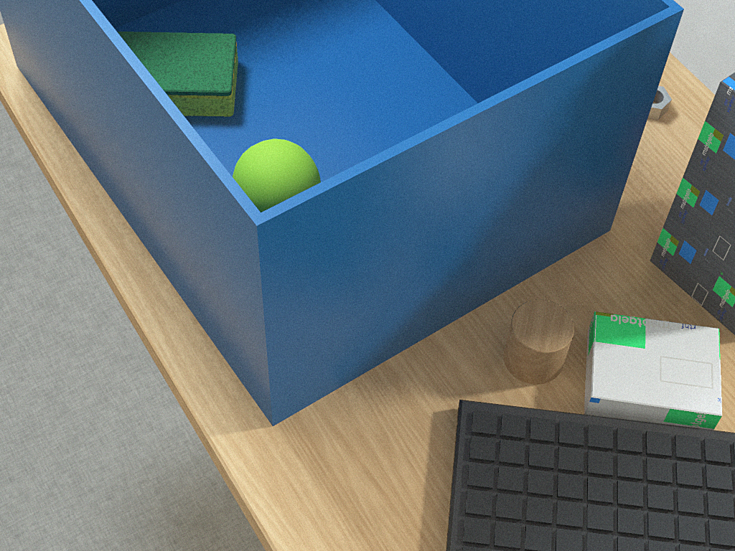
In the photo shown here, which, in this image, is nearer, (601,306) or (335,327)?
(335,327)

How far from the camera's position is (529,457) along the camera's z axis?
744 mm

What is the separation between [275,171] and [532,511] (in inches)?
11.47

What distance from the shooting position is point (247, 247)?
62.2cm

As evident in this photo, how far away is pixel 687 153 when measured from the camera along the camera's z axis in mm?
921

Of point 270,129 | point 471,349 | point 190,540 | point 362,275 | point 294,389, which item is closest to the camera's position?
point 362,275

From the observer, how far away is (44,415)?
58.12 inches

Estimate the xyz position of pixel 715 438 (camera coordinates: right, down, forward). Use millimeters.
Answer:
(229, 107, 759)

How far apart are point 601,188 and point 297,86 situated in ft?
0.909

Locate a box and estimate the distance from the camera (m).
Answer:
[653, 371], 0.773 m

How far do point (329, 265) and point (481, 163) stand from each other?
0.360 ft

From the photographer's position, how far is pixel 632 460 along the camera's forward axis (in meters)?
0.745

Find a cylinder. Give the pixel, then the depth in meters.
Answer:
(538, 341), 0.764 meters

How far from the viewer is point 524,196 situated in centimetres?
74.8

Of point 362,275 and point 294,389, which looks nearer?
point 362,275

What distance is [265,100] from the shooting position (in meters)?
0.937

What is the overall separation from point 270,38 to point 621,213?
33.0cm

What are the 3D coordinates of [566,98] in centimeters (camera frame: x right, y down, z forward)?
(11.9, -10.5, 68.7)

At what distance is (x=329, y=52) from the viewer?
971mm
